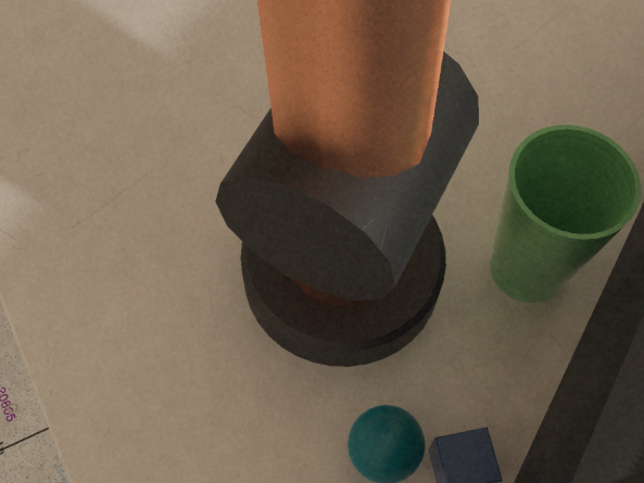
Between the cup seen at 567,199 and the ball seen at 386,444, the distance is 0.185 m.
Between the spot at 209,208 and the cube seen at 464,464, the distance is 0.230 m.
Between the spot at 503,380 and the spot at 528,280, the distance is 0.063 m.
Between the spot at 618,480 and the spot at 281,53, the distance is 0.321 m.
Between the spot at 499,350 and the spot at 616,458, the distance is 0.091 m.
